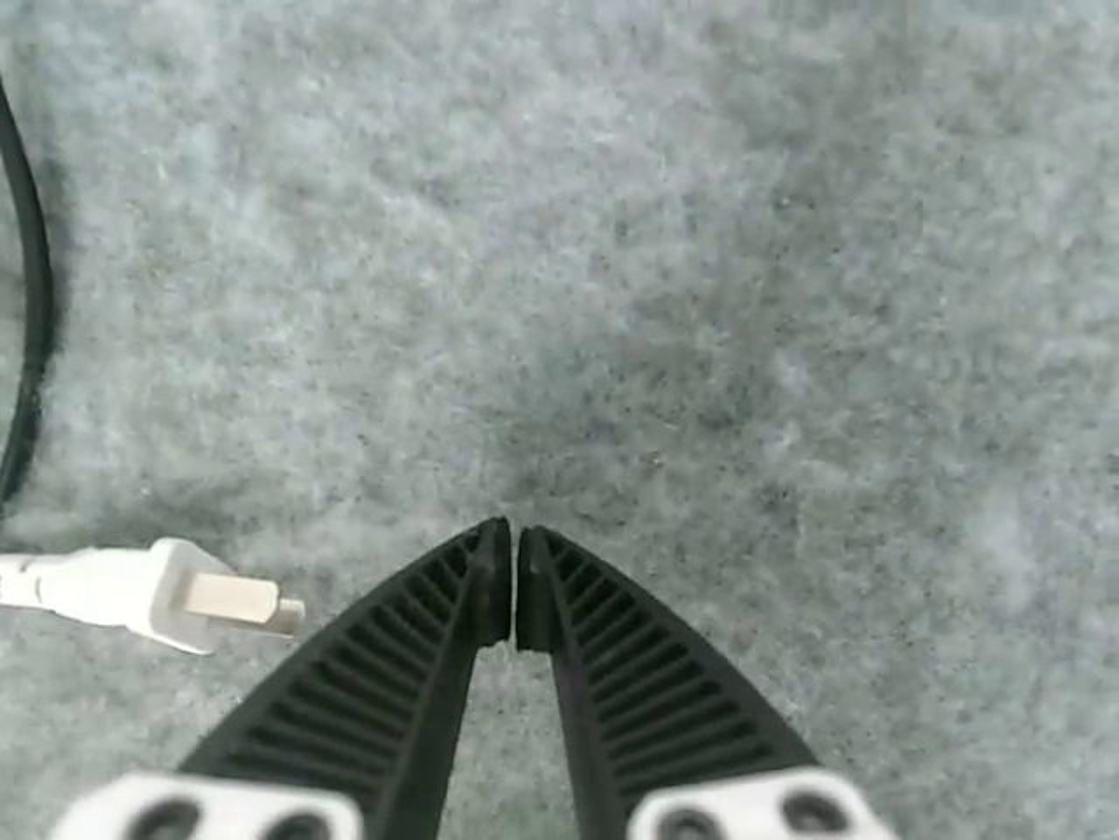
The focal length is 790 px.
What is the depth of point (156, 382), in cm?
13.6
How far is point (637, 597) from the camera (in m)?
0.108
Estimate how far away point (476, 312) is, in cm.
13.7
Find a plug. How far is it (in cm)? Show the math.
Position in the image: (166, 590)
Opposite edges: (139, 634), (163, 537)
Apparent size = √((163 − 139)² + (634 − 537)²) = 100 px
Real size ≈ 1.5 cm
Distance from the camera = focal length × real size ÷ apparent size = 790 × 1.5 ÷ 100 = 11.8 cm
